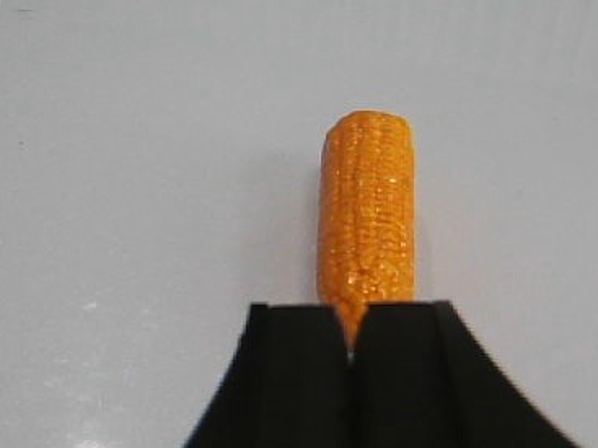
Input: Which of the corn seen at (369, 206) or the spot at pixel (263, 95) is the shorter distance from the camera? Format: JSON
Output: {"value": "corn seen at (369, 206)"}
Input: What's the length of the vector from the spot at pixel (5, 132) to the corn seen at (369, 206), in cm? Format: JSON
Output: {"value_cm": 20.6}
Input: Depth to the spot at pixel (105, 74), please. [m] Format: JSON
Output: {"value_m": 0.475}
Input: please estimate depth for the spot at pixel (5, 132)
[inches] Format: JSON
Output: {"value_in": 16.5}
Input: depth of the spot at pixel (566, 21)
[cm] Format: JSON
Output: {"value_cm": 58.3}
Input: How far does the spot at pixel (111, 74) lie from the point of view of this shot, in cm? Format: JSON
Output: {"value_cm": 47.5}
